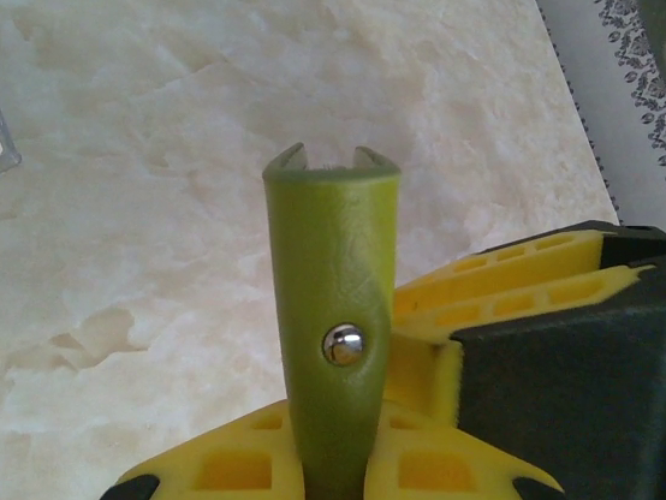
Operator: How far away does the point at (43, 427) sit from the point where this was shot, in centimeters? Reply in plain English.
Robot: The scene depth at the point at (43, 427) is 22.1 centimeters.
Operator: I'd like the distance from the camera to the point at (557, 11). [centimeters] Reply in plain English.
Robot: The point at (557, 11) is at a depth of 67.9 centimeters.
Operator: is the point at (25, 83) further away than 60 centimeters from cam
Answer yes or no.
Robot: No
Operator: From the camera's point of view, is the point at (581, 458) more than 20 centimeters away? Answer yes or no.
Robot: No
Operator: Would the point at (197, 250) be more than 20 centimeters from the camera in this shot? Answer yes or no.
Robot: Yes
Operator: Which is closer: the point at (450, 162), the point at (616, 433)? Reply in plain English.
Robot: Between the point at (450, 162) and the point at (616, 433), the one that comes first in depth is the point at (616, 433).
